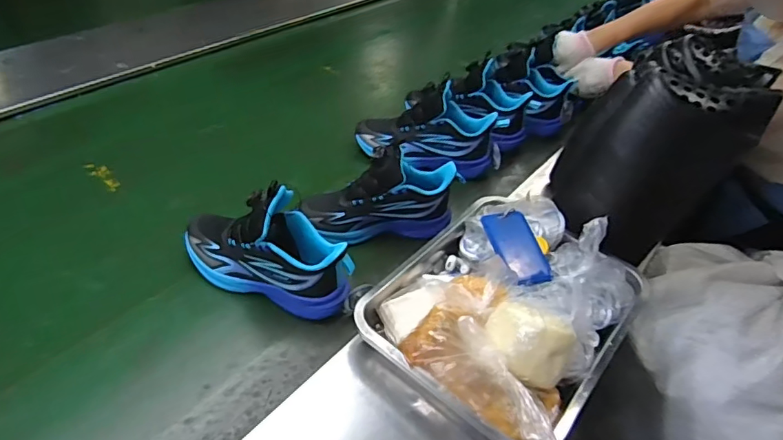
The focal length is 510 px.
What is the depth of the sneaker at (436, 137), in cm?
92.0
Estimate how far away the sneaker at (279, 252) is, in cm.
67.3
